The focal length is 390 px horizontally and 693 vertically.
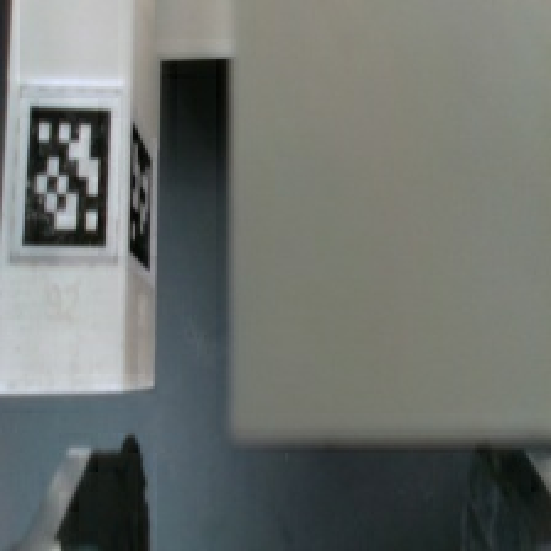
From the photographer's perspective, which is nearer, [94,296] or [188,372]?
[94,296]

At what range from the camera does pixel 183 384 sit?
0.167 m

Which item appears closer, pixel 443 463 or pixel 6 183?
pixel 6 183

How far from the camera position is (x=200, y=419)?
0.170m

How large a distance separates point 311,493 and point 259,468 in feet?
0.080

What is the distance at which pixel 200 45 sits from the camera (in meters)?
0.138

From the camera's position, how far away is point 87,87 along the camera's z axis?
10.3cm

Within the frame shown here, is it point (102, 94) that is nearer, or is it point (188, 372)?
point (102, 94)

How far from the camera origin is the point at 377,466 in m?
0.172

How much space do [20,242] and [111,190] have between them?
23 millimetres

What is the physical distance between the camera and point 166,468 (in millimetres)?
175

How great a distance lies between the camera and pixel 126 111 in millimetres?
105

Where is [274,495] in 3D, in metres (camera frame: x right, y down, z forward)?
(-0.002, 0.058, 0.177)

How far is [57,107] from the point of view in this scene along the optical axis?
0.102 meters

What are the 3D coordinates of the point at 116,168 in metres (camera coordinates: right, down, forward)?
(-0.043, -0.015, 0.103)

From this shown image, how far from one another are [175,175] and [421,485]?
0.426 feet

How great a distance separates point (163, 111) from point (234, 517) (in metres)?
0.106
